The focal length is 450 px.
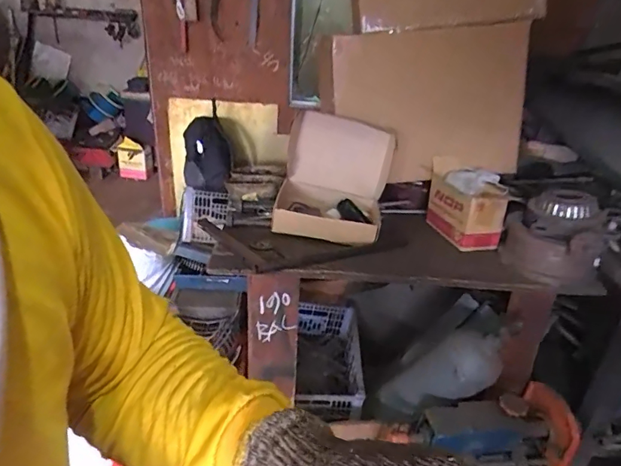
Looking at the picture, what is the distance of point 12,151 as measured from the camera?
0.200 m

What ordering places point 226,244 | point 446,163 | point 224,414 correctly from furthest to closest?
1. point 446,163
2. point 226,244
3. point 224,414

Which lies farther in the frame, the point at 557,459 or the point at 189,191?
the point at 189,191

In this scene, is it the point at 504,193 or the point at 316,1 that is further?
the point at 316,1

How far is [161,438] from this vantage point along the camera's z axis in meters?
0.282

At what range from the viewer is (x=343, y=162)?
50.34 inches

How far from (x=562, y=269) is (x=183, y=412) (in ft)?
3.343

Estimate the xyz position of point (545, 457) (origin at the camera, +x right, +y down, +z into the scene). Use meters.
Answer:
(0.578, 0.553, 1.109)

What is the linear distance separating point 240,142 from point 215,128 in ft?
1.238

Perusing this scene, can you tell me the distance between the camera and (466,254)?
3.884 feet

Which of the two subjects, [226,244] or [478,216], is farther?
[478,216]

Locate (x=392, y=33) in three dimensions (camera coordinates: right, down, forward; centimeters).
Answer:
(23.4, -56.9, 128.4)

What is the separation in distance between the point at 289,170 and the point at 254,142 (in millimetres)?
809

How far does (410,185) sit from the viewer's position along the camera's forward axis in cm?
138.9

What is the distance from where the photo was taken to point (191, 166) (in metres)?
1.768

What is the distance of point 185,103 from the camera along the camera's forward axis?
6.262ft

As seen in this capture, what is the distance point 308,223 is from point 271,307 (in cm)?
22.4

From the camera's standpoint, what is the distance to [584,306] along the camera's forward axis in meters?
1.358

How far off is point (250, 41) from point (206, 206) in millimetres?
695

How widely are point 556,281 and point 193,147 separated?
1.273 meters

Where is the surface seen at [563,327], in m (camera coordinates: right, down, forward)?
(0.803, 0.301, 1.431)

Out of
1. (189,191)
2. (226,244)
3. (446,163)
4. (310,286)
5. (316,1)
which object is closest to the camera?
(226,244)

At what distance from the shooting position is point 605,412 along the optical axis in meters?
1.186
